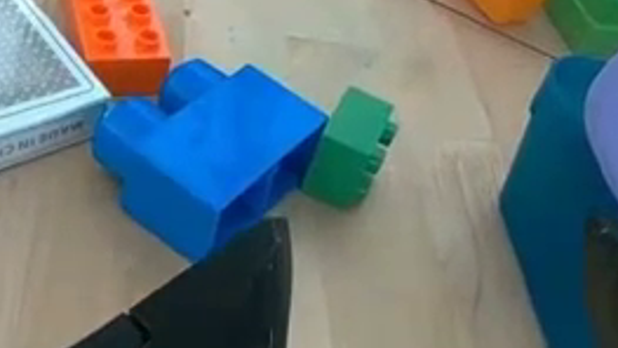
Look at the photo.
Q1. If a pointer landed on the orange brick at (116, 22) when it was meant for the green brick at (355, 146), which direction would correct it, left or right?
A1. right

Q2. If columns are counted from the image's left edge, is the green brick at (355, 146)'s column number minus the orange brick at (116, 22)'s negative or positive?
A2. positive

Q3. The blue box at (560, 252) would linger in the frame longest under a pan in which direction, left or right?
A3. right

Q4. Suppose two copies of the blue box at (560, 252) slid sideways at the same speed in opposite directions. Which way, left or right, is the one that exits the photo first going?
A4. right

